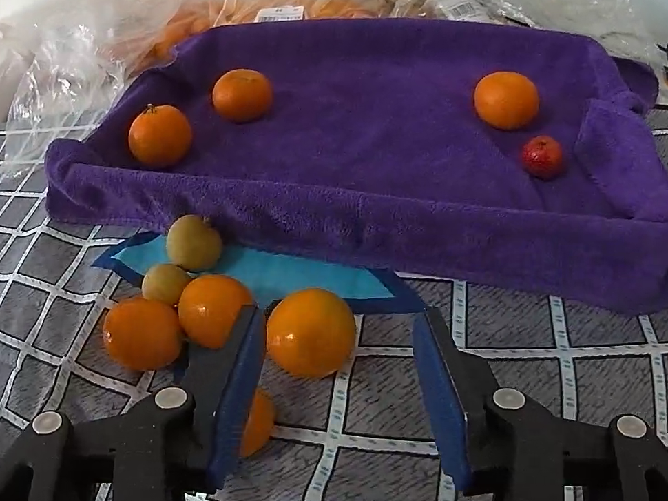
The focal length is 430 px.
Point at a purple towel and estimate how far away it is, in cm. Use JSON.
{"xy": [370, 161], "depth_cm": 23.6}
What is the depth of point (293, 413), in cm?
14.5
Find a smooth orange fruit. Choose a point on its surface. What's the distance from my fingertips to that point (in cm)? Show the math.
Where the fingertips would meet: pixel (342, 327), depth ≈ 12.9 cm
Smooth orange fruit: pixel (309, 329), depth ≈ 14.6 cm
Forward = object depth - fingertip depth = 14.6 - 12.9 = 1.7 cm
Right of the fingertips ≈ -1.1 cm
Down from the fingertips ≈ 0.6 cm
Distance = √(forward² + right² + down²) = √(1.7² + (-1.1)² + 0.6²) = 2.1 cm
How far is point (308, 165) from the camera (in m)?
0.24
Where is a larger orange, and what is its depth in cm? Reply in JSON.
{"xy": [210, 304], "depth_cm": 15.9}
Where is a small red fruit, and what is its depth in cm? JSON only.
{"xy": [543, 158], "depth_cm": 20.1}
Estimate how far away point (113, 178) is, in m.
0.21
